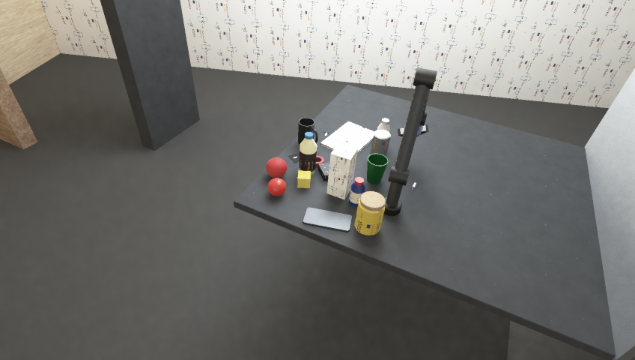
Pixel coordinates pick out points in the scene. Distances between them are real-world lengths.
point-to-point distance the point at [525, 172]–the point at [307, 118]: 3 feet
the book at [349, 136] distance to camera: 5 feet
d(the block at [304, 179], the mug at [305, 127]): 1 foot
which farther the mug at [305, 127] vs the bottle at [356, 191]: The mug
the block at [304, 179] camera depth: 4 feet
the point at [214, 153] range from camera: 9 feet
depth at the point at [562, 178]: 5 feet
